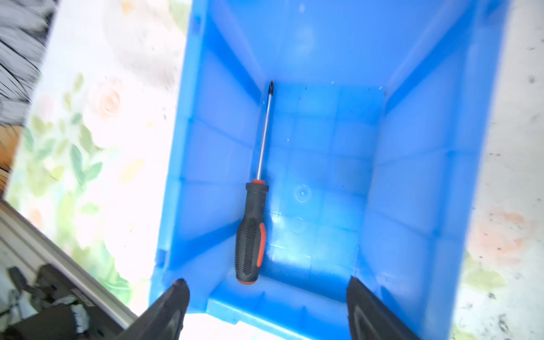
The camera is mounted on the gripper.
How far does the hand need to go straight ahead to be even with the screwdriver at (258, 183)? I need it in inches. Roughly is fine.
In the pointing direction, the distance still to close between the jaws and the screwdriver at (258, 183) is 4 in.
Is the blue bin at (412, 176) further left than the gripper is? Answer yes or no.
no
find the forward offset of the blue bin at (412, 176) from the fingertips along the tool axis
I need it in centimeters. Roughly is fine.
The blue bin at (412, 176) lies ahead of the gripper tips, along the gripper axis, by 4 cm.
